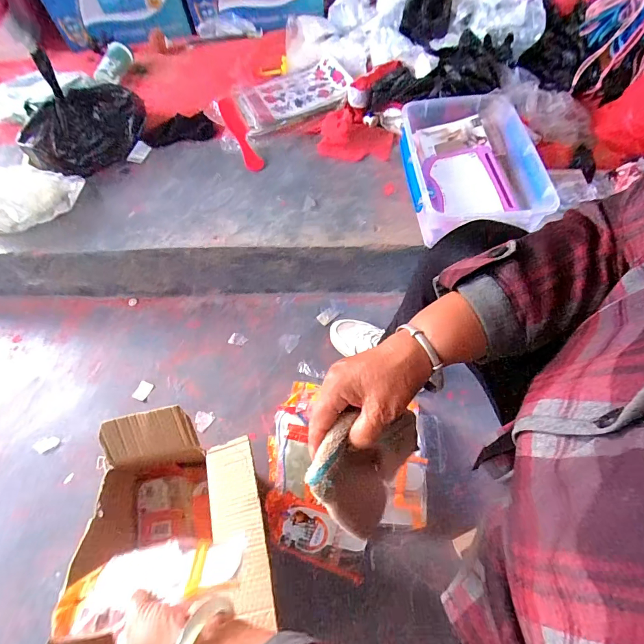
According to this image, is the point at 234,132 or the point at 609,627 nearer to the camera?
the point at 609,627

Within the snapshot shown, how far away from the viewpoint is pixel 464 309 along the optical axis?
298mm

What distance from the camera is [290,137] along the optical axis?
0.950 meters

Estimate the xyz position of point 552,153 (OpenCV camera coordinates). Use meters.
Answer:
(0.535, -0.391, 0.848)

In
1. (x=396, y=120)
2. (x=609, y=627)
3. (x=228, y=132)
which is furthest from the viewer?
(x=228, y=132)

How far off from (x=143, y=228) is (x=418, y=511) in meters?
0.838

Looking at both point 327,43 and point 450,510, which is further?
point 327,43

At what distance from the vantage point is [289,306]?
0.927 m

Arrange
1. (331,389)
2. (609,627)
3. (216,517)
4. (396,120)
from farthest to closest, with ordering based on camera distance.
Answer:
(396,120) > (216,517) > (331,389) > (609,627)

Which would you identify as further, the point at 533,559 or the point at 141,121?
the point at 141,121

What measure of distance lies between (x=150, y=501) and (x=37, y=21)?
1774 millimetres

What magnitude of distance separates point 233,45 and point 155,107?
0.380 metres

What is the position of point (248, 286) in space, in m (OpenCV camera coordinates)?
(-0.182, -0.088, 0.909)

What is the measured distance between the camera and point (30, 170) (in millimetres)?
919

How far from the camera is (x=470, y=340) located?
0.303 m

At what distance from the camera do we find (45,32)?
1385 mm

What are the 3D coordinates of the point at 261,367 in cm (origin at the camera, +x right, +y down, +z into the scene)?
(-14.1, 10.5, 84.8)

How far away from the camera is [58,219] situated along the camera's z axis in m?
0.928

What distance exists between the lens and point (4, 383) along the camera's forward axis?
0.894 meters

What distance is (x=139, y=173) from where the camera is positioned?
963 millimetres

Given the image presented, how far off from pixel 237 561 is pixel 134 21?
6.285ft

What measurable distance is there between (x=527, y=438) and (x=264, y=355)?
68.8 centimetres

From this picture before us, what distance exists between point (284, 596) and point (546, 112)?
1176 mm
